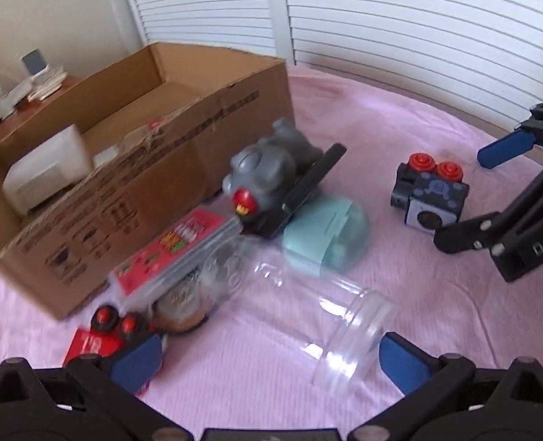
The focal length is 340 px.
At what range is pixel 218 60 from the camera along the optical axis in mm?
306

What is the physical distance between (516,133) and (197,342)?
0.881 ft

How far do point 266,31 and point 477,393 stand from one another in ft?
2.607

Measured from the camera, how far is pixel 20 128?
309 mm

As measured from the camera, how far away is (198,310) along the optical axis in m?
0.191

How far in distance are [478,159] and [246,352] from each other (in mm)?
233

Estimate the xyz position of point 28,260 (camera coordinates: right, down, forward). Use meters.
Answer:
(-0.144, 0.020, 0.165)

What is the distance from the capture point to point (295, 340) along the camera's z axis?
0.177 m

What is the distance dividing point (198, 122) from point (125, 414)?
189 mm

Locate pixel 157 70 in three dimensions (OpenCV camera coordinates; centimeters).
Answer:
(-14.9, -20.2, 40.7)

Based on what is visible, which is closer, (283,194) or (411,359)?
(411,359)

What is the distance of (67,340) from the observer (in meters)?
0.194

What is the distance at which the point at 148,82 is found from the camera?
40.7 centimetres

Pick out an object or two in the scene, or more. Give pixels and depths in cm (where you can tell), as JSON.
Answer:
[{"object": "grey toy animal", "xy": [269, 171], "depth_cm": 20.1}, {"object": "red packet", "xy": [173, 244], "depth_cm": 21.0}, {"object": "clear plastic jar", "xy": [298, 308]}, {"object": "red toy train", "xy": [108, 336], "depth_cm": 16.4}]

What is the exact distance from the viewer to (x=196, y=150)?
226 mm

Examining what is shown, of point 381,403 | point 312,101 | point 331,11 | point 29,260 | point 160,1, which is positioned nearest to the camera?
point 381,403

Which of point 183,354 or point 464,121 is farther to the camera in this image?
point 464,121

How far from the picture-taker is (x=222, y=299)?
201 mm
